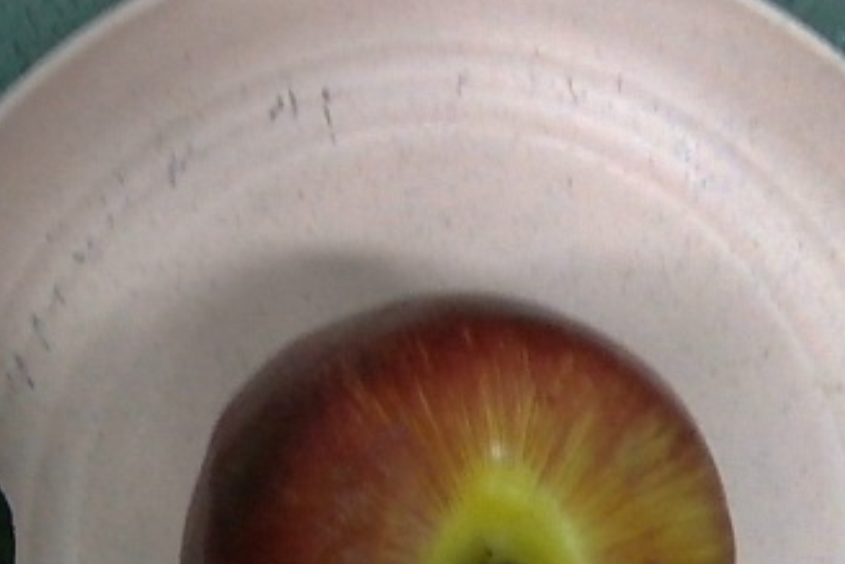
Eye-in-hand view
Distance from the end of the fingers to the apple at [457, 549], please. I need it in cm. 2.0 cm.
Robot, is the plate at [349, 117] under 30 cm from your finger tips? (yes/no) Yes.
